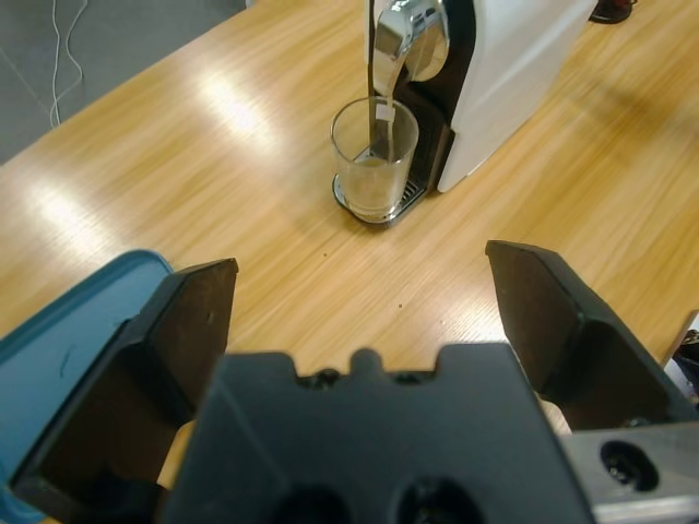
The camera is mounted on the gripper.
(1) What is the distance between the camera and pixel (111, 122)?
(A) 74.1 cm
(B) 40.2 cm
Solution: (B)
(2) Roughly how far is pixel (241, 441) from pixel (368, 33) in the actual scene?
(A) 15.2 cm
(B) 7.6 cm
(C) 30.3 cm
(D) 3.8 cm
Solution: (C)
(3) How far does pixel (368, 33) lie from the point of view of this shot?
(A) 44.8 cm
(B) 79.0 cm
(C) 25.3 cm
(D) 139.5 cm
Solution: (C)
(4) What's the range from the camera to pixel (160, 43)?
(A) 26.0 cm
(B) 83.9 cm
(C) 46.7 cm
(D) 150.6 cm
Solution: (D)
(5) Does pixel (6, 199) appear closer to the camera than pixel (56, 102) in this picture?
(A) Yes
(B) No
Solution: (A)
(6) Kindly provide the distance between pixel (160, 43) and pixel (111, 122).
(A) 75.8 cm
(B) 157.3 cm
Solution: (B)
